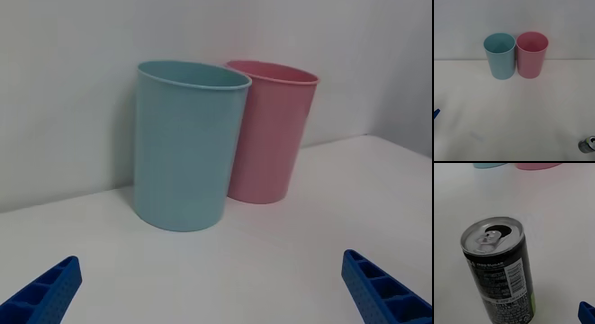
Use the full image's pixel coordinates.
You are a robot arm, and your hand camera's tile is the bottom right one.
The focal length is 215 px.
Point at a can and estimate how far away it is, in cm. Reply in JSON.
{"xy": [502, 275], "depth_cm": 16.6}
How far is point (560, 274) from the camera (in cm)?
25.9
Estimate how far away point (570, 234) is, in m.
0.32
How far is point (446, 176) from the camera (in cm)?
65.9
